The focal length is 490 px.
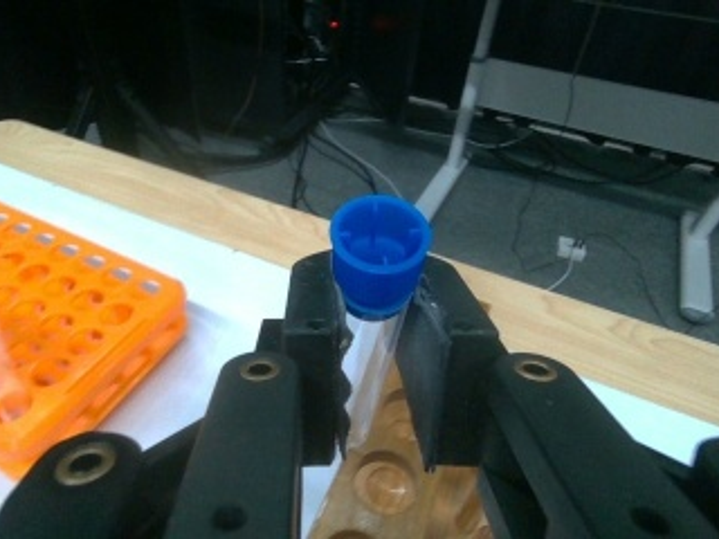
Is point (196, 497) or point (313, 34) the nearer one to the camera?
point (196, 497)

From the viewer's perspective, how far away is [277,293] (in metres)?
0.351

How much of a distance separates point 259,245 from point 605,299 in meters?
1.168

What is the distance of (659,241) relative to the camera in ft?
5.061

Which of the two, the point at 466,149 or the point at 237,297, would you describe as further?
the point at 466,149

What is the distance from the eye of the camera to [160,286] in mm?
280

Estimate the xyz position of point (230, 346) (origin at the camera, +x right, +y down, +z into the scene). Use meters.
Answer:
(-0.084, 0.050, 0.312)

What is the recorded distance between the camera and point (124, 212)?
40.7cm

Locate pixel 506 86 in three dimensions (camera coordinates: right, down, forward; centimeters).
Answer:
(44.5, -56.0, 152.6)

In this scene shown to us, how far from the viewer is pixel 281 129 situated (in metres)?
1.657

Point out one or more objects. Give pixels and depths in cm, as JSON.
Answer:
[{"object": "blue-capped tube", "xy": [374, 304], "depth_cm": 7.6}]

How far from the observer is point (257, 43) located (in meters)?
1.393

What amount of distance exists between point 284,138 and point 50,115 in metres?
0.724

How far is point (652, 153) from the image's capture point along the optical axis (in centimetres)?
189.8

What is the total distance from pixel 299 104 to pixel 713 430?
1.673m

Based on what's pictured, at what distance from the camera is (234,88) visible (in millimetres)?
1484

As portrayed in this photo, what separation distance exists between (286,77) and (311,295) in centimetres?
165.1

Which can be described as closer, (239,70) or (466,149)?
(239,70)
